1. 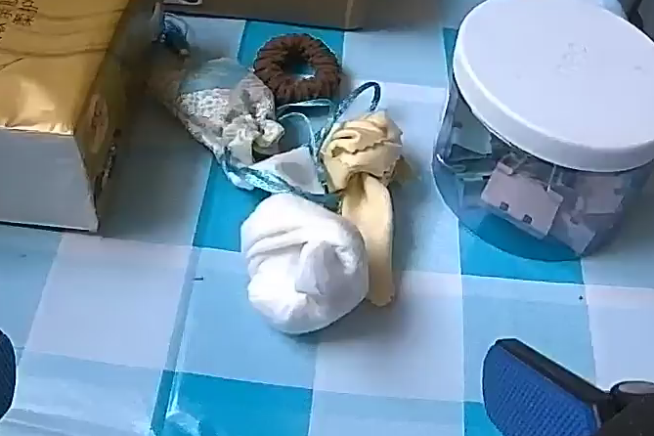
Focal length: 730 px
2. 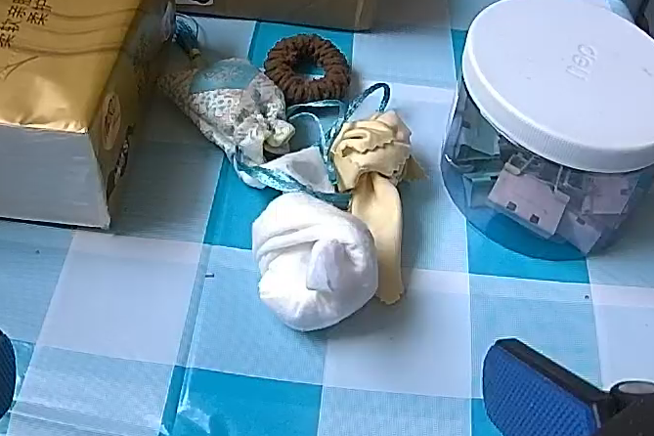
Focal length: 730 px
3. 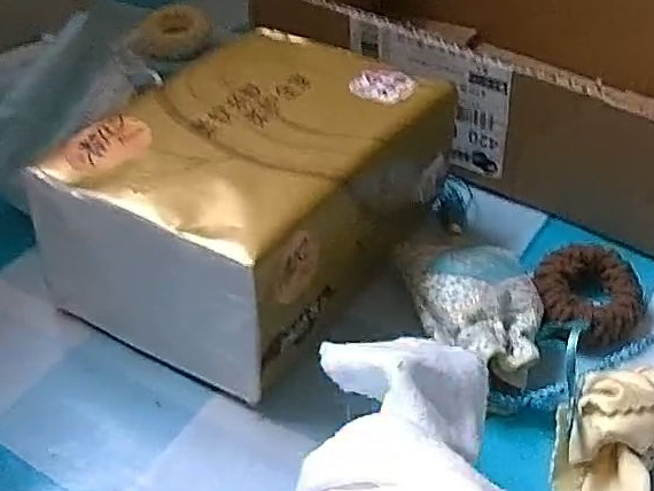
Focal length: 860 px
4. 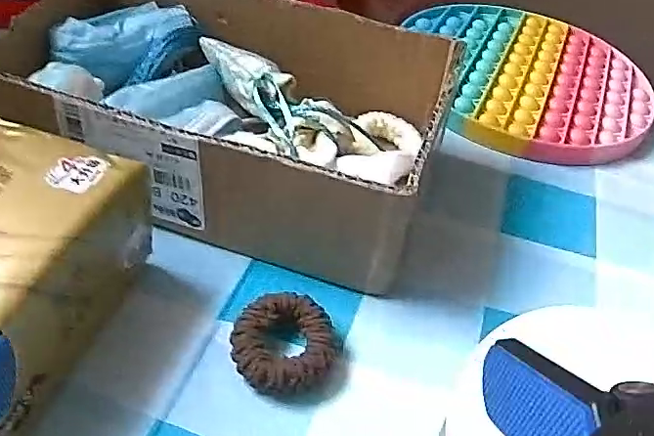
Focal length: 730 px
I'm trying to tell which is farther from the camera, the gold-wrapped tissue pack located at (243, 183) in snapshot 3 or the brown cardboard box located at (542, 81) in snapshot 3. brown cardboard box
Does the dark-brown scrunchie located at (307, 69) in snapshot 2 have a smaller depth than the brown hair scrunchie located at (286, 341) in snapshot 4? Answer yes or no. no
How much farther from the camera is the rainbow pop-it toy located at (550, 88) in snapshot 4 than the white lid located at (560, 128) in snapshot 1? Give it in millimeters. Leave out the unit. 221
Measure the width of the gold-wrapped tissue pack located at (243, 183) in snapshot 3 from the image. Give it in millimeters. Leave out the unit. 108
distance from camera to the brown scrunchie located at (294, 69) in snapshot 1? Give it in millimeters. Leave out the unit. 372
